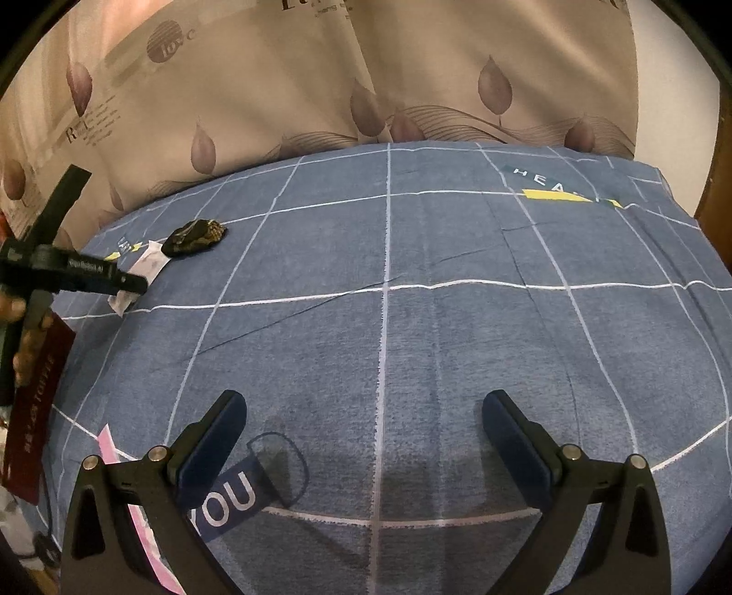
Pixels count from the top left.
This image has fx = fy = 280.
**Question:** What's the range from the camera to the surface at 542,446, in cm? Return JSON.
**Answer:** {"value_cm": 6.4}

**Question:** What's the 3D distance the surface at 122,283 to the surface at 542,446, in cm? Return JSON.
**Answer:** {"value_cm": 32.8}

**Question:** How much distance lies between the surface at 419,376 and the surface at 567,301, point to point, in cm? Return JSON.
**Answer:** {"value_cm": 10.8}

